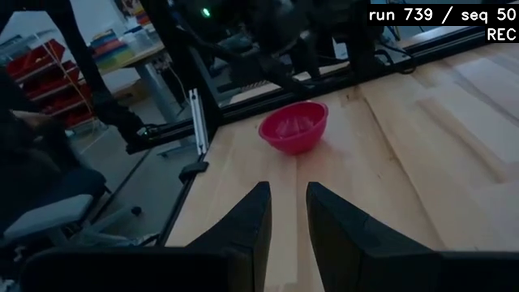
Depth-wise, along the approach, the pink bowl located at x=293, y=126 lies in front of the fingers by 351 millimeters.
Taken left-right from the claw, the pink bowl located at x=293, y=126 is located 47 millimeters to the right.
